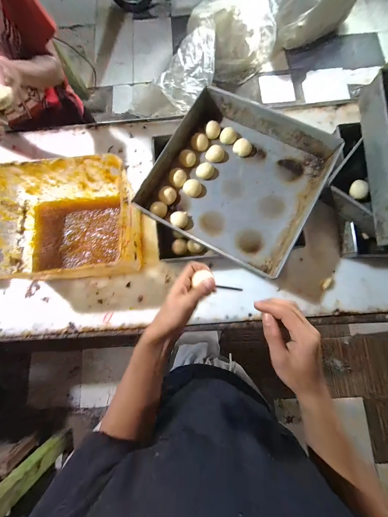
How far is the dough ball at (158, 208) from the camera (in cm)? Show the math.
Endpoints: (151, 204), (167, 213)
Real size ~ 5.0 cm
Apparent size = sqrt((167 - 151)**2 + (213 - 204)**2) = 18 px
Focal length ~ 190 px
Depth = focal length * real size / apparent size = 190 * 5.0 / 18 = 52.8 cm
